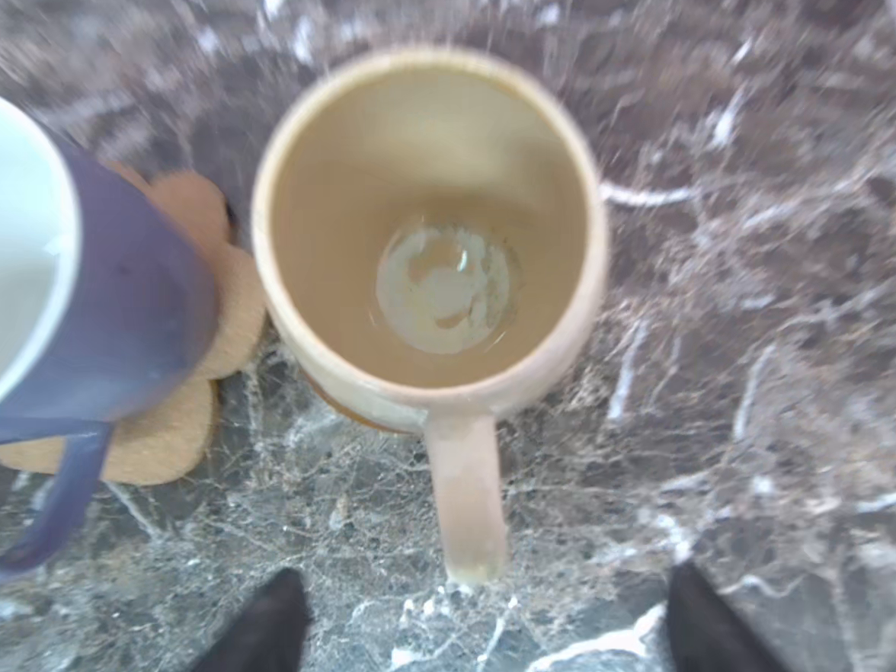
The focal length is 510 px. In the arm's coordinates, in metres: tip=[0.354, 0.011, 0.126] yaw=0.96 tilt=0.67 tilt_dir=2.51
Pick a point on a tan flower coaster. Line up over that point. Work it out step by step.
Tan flower coaster: at (159, 442)
Where the gripper would land: (474, 545)
Error right in the picture ≈ -0.123 m
Error up in the picture ≈ 0.021 m
Picture right, in the arm's axes = (cos(yaw), sin(yaw)) = (cos(0.96), sin(0.96)) = (0.574, 0.819)
Picture up, in the arm's axes = (-sin(yaw), cos(yaw)) = (-0.819, 0.574)
Move = error right * picture right + error up * picture up = -0.123 * (0.574, 0.819) + 0.021 * (-0.819, 0.574) = (-0.088, -0.089) m
New position = tip + move = (0.354, 0.011) + (-0.088, -0.089) = (0.266, -0.078) m
Distance to move = sqrt((-0.088)^2 + (-0.089)^2) = 0.125 m
Lined up before moving (within 0.02 m)? 0.125 >= 0.02, so no
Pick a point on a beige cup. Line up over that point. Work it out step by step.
Beige cup: at (433, 226)
Where the gripper would land: (474, 545)
Error right in the picture ≈ -0.016 m
Error up in the picture ≈ 0.102 m
Picture right, in the arm's axes = (cos(yaw), sin(yaw)) = (cos(0.96), sin(0.96)) = (0.574, 0.819)
Picture up, in the arm's axes = (-sin(yaw), cos(yaw)) = (-0.819, 0.574)
Move = error right * picture right + error up * picture up = -0.016 * (0.574, 0.819) + 0.102 * (-0.819, 0.574) = (-0.093, 0.045) m
New position = tip + move = (0.354, 0.011) + (-0.093, 0.045) = (0.261, 0.056) m
Distance to move = sqrt((-0.093)^2 + 0.045^2) = 0.103 m
Lined up before moving (within 0.02 m)? 0.103 >= 0.02, so no
